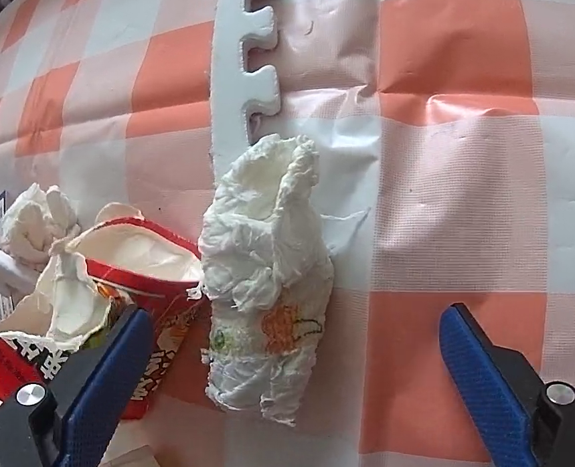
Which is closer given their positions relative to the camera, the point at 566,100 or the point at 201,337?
the point at 566,100

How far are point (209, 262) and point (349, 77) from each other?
3.08 inches

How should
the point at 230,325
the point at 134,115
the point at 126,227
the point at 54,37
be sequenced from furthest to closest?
the point at 54,37 > the point at 134,115 > the point at 126,227 > the point at 230,325

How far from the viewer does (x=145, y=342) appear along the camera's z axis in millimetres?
107

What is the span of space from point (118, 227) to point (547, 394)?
0.463 ft

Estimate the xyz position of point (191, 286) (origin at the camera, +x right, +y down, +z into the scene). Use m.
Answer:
(-0.031, 0.017, 0.131)

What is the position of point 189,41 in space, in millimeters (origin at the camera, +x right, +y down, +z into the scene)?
(-44, -84, 166)

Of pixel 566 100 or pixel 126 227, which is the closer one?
pixel 566 100

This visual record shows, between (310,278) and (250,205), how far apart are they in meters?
0.03

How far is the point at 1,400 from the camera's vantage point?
0.369ft

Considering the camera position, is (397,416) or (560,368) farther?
(397,416)

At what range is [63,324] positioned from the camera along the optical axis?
122 mm

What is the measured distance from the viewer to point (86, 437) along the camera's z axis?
7.0 cm

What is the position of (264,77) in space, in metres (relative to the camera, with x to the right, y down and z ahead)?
(-0.008, -0.053, 0.133)

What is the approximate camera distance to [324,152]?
13.1cm

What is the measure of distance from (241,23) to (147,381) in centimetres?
14.6

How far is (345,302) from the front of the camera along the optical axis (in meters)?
0.13

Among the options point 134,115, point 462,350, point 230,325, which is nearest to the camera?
point 462,350

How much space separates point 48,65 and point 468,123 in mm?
246

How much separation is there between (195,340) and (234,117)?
8.7 centimetres

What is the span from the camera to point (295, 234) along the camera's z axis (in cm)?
11.0

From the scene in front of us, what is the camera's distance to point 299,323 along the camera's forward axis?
0.12m

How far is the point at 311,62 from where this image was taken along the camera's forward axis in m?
0.14
